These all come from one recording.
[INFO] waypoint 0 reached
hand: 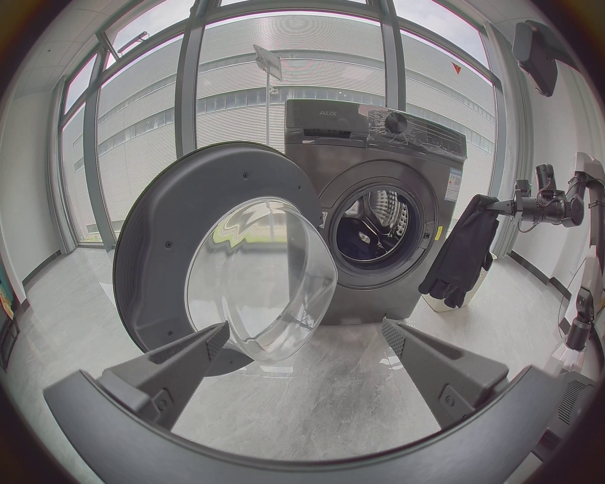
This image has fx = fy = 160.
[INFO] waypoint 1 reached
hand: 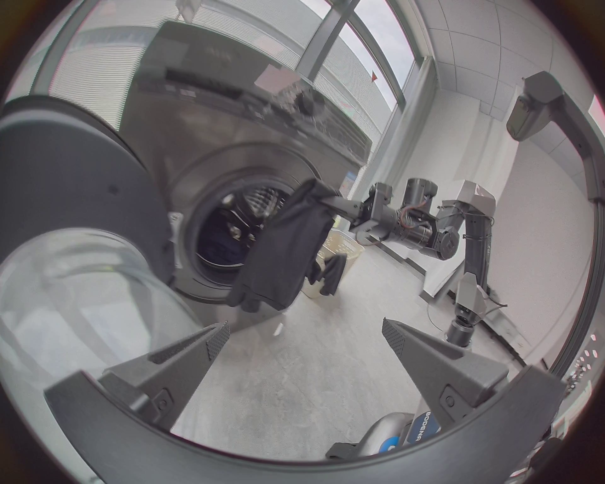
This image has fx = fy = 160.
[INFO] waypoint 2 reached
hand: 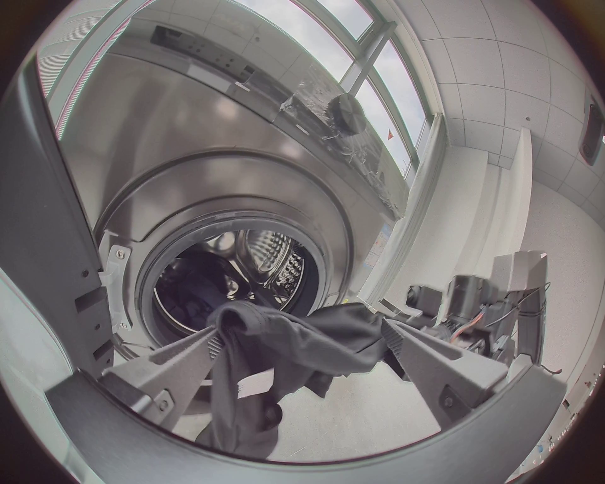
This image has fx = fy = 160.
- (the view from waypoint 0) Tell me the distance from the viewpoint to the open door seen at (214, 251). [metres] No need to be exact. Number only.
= 0.19
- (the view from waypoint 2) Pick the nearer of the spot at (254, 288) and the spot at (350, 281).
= spot at (350, 281)
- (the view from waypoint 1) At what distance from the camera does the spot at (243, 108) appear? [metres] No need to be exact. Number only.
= 0.20
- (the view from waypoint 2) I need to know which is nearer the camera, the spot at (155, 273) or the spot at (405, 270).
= spot at (155, 273)
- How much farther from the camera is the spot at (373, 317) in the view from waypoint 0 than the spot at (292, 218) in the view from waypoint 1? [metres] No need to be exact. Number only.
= 0.42
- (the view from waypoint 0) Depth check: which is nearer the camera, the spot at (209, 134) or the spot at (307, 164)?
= spot at (307, 164)
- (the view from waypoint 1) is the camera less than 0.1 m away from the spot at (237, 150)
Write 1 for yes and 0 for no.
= 0
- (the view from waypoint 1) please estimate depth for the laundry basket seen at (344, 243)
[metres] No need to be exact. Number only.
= 1.13
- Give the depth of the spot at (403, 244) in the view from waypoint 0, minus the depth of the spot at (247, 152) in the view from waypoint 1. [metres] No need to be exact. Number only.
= 0.29
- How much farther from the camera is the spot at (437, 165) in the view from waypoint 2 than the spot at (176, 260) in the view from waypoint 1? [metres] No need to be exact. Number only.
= 1.46
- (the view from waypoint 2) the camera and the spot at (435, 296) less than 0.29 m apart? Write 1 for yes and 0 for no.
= 1
